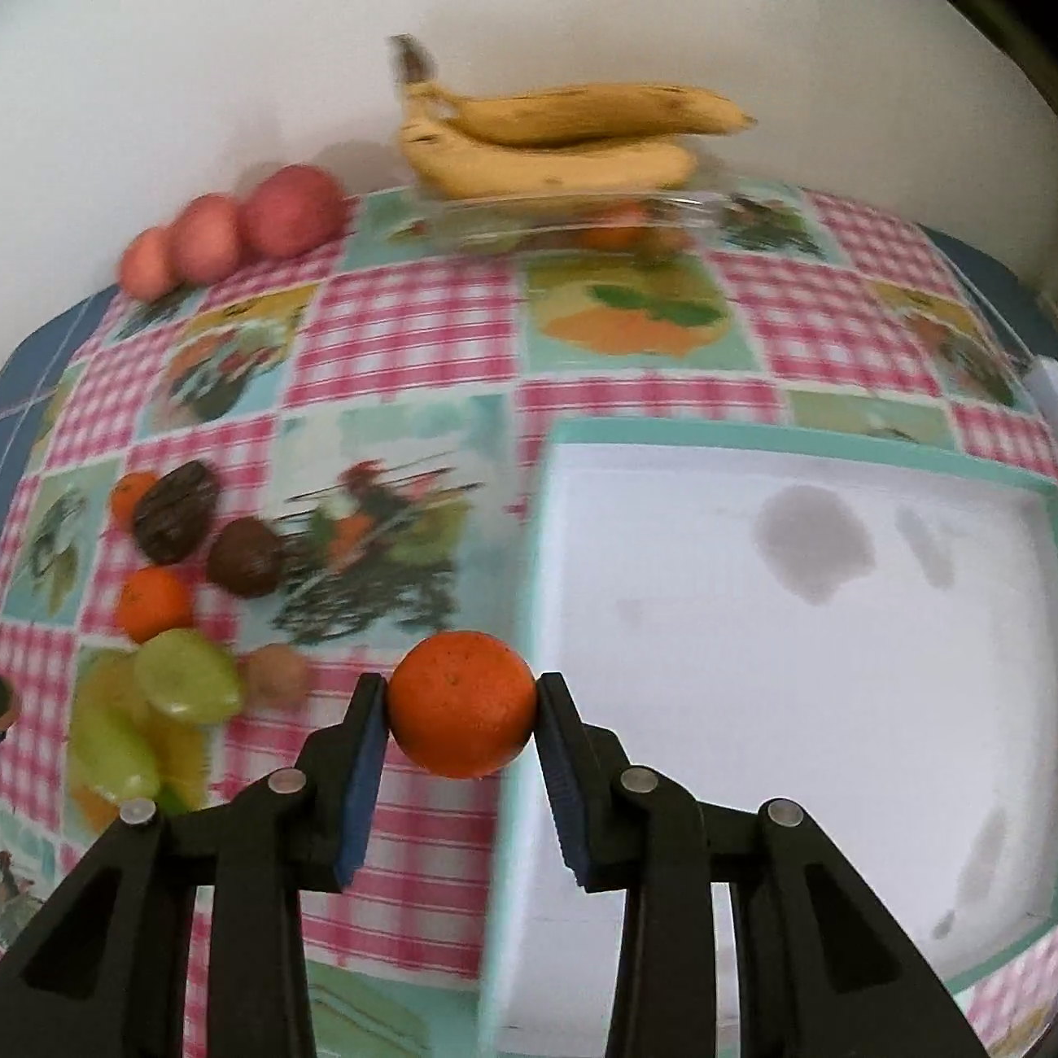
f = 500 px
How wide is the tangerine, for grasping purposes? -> about 0.033 m
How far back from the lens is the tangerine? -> about 0.102 m
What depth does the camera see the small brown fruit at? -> about 0.174 m
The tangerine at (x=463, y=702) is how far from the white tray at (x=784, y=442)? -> about 0.158 m
